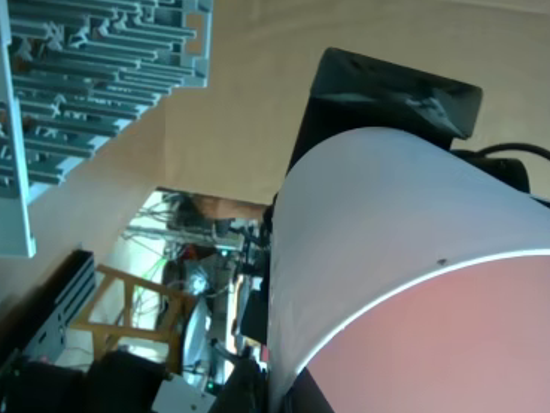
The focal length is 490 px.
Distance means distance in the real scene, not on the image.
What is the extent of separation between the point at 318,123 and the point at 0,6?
185mm

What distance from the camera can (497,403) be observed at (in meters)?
0.123

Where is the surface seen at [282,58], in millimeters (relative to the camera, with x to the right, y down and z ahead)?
(12, -249, 821)

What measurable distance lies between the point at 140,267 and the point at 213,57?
8.432 feet

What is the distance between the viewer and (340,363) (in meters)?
0.141

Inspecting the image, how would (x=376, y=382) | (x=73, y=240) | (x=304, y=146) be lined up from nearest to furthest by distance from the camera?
(x=376, y=382), (x=304, y=146), (x=73, y=240)

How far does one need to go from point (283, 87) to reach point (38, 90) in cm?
47.5

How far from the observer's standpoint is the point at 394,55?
0.794m

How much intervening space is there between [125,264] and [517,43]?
262.1 centimetres

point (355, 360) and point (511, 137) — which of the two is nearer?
point (355, 360)

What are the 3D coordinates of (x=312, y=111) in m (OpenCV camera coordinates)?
(0.015, -0.040, 0.204)

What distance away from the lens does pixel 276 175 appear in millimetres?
920

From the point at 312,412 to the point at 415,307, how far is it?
0.077 meters

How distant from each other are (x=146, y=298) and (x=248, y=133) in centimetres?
189.7

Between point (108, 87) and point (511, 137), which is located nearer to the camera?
point (108, 87)

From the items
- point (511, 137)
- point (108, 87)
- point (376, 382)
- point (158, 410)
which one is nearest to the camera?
point (376, 382)

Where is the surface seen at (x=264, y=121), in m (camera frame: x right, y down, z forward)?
(-0.019, -0.153, 0.876)

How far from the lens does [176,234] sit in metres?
3.167

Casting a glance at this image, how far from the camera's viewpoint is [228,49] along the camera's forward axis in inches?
32.58

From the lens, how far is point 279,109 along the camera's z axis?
862 millimetres

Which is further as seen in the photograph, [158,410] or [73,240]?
[73,240]

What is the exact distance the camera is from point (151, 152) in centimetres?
85.5

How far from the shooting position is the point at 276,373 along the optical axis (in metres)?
0.081
